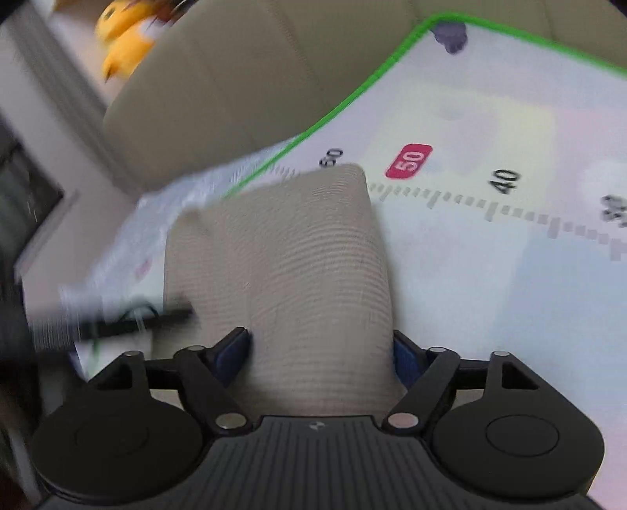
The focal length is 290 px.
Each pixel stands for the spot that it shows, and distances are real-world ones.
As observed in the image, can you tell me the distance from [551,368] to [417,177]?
196mm

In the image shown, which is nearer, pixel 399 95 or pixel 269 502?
pixel 269 502

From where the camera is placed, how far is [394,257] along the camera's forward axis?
0.21m

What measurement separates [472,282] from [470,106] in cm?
22.0

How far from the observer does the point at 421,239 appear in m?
0.21

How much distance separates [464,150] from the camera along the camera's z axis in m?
0.24

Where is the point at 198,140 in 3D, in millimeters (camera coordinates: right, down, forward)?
(-266, -281, 571)

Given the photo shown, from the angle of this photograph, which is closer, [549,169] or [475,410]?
[475,410]

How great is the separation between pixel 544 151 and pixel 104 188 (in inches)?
68.69

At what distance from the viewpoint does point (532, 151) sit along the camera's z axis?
19.6cm

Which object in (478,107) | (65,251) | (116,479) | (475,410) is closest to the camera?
(116,479)

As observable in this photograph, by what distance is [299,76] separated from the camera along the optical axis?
0.39m

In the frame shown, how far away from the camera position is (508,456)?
0.132 feet

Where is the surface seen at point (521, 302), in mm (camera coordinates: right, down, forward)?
(119, 21, 141)

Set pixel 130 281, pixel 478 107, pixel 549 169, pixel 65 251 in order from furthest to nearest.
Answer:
1. pixel 65 251
2. pixel 130 281
3. pixel 478 107
4. pixel 549 169

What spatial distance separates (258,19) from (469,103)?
331 mm

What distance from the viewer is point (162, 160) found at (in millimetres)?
672

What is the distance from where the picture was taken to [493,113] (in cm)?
23.8

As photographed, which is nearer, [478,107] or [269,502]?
[269,502]

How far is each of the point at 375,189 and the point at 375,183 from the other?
1.1 centimetres

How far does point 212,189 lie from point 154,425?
19.78 inches

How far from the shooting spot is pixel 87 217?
1.18 metres

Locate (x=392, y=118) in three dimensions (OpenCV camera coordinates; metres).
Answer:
(0.088, -0.175, 0.307)
